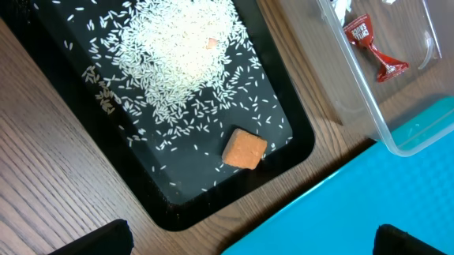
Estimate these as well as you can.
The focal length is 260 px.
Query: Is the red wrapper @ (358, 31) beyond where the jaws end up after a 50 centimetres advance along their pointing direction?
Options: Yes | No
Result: No
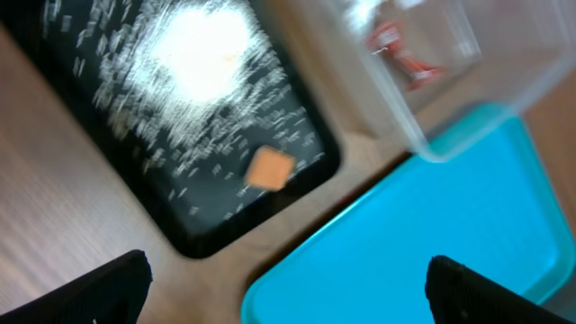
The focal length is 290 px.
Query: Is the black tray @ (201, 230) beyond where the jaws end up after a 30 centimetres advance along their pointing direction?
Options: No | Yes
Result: No
